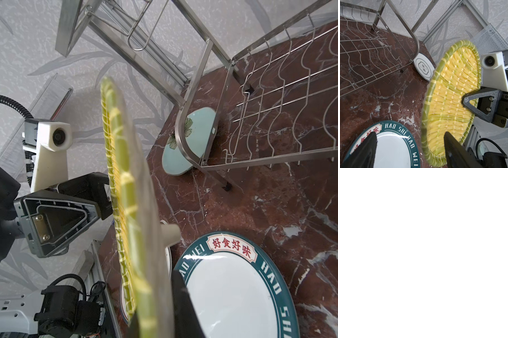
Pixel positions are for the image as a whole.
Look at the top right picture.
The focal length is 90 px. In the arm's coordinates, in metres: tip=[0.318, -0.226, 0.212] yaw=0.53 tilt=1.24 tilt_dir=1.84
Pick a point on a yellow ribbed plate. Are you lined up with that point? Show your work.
Yellow ribbed plate: pixel (452, 94)
Going straight down, the gripper lands at: (357, 154)
Gap right in the image ~ 0.072 m
Gap up in the image ~ 0.066 m
Image right, in the arm's axes = (cos(yaw), sin(yaw)) = (cos(0.53), sin(0.53)) = (0.863, 0.506)
Image up, in the arm's axes = (-sin(yaw), cos(yaw)) = (-0.506, 0.863)
Move = gap right * image right + gap up * image up = 0.072 * (0.863, 0.506) + 0.066 * (-0.506, 0.863) = (0.029, 0.093) m
Target = tip + move = (0.318, -0.226) + (0.029, 0.093) = (0.347, -0.133) m
Length of the move = sqrt(0.029**2 + 0.093**2) = 0.097 m
Lined up (within 0.02 m)? 0.097 >= 0.02, so no
